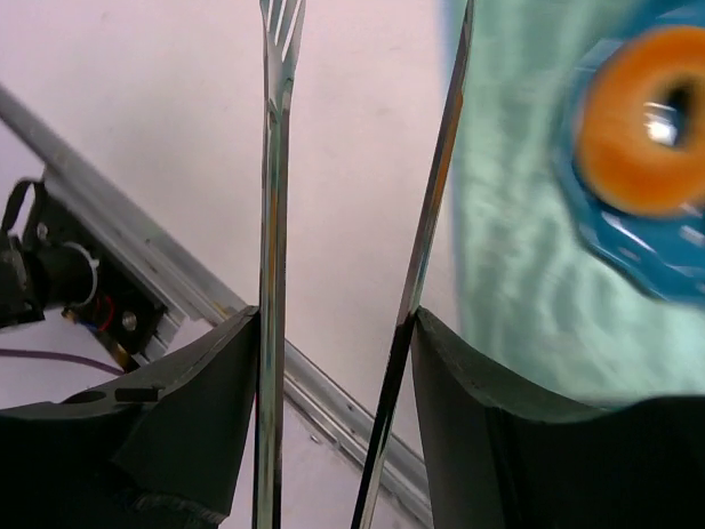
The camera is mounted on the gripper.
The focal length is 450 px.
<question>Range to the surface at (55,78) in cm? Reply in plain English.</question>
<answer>In this image, the depth of the surface at (55,78) is roughly 46.5 cm.</answer>
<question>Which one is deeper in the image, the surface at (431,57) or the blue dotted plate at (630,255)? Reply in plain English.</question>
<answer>When the blue dotted plate at (630,255) and the surface at (431,57) are compared by camera distance, the farther is the surface at (431,57).</answer>
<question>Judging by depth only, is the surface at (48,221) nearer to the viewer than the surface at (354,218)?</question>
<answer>no</answer>
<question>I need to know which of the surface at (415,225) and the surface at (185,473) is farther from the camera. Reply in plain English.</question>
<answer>Checking the surface at (415,225) against the surface at (185,473), the farther from the camera turns out to be the surface at (415,225).</answer>
